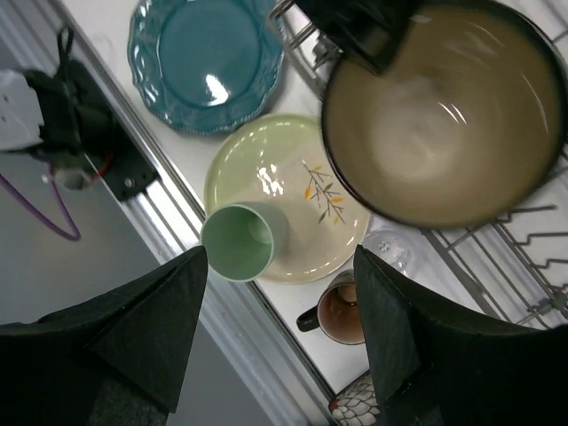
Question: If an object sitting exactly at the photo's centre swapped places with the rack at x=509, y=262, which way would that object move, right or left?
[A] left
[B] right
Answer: [B]

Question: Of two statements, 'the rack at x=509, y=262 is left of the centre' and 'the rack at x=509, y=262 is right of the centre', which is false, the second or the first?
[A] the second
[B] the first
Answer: [B]

